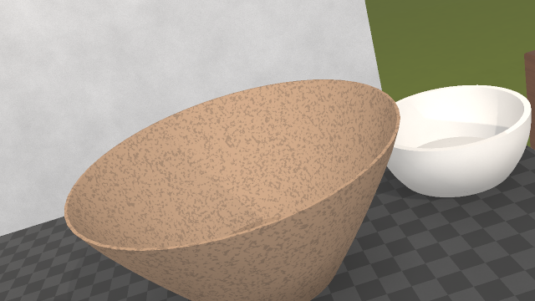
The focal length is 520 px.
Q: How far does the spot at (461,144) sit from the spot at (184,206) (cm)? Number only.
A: 20.8
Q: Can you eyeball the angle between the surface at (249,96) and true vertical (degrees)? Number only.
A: 23
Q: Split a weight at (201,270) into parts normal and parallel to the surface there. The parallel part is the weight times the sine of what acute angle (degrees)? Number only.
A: 63
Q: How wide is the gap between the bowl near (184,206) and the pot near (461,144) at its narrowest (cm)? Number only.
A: 2.6
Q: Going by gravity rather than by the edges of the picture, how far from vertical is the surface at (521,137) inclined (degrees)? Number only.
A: 7
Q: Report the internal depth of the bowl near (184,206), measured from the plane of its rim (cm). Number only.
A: 8.1
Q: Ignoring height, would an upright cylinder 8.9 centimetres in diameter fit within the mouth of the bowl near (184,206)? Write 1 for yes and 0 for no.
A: 1
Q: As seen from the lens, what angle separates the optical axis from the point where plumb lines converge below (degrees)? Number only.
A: 66
